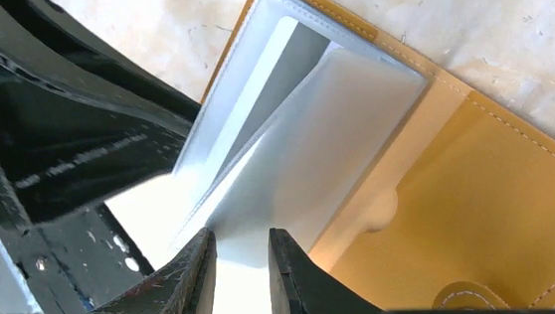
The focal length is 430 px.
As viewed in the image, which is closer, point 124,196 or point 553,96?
point 553,96

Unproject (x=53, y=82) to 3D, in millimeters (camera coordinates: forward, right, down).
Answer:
(122, -65, -21)

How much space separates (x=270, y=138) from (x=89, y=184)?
0.249ft

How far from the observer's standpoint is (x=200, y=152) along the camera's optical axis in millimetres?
158

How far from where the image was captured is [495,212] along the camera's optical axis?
14.2 cm

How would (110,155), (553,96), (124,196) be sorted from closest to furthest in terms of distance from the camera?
(553,96) → (110,155) → (124,196)

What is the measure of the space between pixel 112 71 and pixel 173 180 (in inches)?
1.82

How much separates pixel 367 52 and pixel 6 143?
12.0 centimetres

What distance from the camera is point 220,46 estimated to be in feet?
0.686

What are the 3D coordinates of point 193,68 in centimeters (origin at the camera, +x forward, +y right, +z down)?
(22.0, -4.3, -4.5)

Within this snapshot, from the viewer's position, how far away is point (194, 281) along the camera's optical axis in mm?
100

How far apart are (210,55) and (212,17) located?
18 mm

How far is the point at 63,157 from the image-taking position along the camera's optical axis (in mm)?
146

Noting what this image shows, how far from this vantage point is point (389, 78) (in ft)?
0.474

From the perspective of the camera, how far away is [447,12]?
15.2cm

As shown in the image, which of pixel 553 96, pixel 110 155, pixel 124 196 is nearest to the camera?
pixel 553 96

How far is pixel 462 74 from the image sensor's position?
15.1 centimetres

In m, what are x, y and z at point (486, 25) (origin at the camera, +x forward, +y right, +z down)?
(0.146, 0.068, -0.043)

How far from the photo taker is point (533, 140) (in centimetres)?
13.7

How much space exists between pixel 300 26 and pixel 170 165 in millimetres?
76

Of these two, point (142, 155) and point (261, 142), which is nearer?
point (261, 142)

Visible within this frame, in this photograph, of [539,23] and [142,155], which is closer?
[539,23]
